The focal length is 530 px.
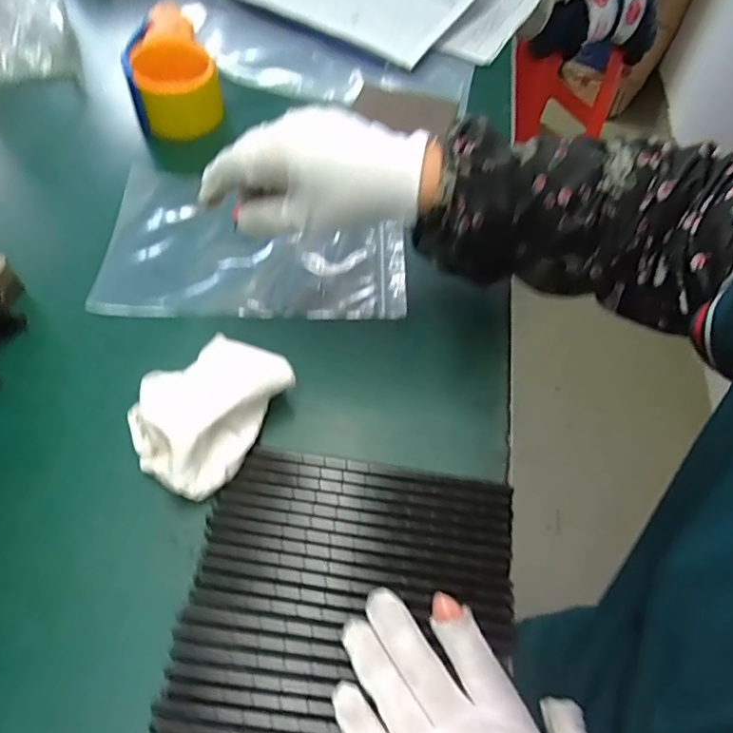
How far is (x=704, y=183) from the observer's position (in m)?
0.305

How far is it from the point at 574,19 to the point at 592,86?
1055mm

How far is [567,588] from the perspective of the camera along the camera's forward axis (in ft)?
3.515

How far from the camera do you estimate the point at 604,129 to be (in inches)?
78.18

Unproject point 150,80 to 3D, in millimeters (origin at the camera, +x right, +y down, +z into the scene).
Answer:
(-196, -256, 487)

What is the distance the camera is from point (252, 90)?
22.56 inches

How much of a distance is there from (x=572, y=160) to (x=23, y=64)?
590 millimetres

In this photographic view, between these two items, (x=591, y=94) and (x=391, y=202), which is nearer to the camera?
(x=391, y=202)

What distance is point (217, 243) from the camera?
43.4 cm

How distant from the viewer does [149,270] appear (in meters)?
0.427

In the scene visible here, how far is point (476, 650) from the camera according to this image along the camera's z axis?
0.251m

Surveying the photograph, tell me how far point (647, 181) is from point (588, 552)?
37.57 inches

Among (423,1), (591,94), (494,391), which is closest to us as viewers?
(494,391)

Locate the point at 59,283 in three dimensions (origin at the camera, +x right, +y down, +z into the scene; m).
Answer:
(-0.414, -0.109, 0.701)

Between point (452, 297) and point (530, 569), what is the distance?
0.891 meters

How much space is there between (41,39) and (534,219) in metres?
0.577

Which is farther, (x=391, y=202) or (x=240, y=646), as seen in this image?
(x=391, y=202)

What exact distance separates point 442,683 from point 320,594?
0.247 ft

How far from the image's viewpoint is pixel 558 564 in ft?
3.566

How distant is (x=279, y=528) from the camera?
0.984 feet

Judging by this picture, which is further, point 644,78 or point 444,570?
point 644,78

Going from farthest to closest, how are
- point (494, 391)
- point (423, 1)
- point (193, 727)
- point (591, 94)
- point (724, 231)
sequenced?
1. point (591, 94)
2. point (423, 1)
3. point (494, 391)
4. point (724, 231)
5. point (193, 727)

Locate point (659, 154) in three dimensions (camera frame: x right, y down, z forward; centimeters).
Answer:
(16.2, -11.6, 31.1)
